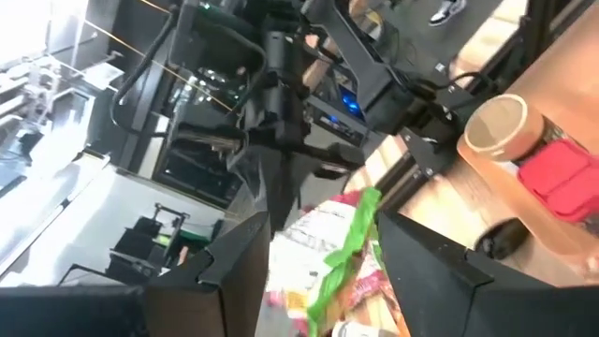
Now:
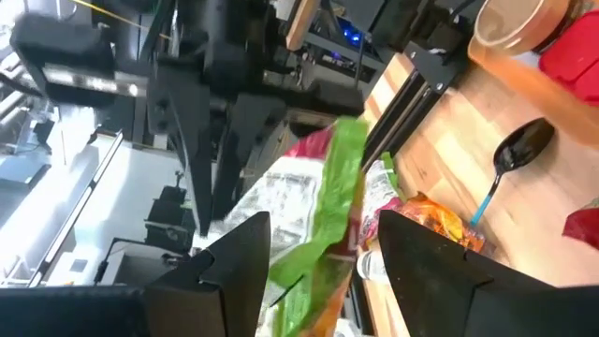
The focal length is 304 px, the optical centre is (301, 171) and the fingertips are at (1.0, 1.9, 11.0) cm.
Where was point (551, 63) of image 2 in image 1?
[528, 176]
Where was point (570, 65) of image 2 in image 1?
[543, 181]
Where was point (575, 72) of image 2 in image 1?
[547, 188]
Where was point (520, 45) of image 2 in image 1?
[502, 155]
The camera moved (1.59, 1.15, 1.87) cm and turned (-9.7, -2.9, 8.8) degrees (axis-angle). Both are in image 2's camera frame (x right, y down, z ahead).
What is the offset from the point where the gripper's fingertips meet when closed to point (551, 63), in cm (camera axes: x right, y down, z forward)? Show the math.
In image 1: (528, 176)
Lens distortion: small, but there's too little parallax to triangulate reliably
Estimated depth ≈ 22.2 cm
Right of the camera ≈ 18.6 cm
Down from the camera ≈ -8.0 cm
From the fingertips = (right, down, depth) − fingertips = (18.6, -8.0, 22.2) − (1.0, 1.9, 11.0) = (17.6, -9.9, 11.2) cm
Between the fingers? no
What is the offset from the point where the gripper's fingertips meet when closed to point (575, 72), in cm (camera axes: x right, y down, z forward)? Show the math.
In image 1: (547, 188)
Lens distortion: small
Corrected for the turn = (547, 188) rotated by (9.7, 2.9, -8.8) degrees = (573, 95)
Disparity in y = 95 − 72 = 23 px
Pixels from centre = 95 − 171 = -76 px
Depth = (focal length × move down − pixels from centre × move ahead) / disparity = (304 × 1.15 − (-76) × 1.87) / 23 = (349.6 − (-142.12)) / 23 = 491.72 / 23 = 21.4 cm
Right of the camera ≈ 19.5 cm
Down from the camera ≈ -7.0 cm
From the fingertips = (right, down, depth) − fingertips = (19.5, -7.0, 21.4) − (1.0, 1.9, 11.0) = (18.5, -8.9, 10.4) cm
Between the fingers? no
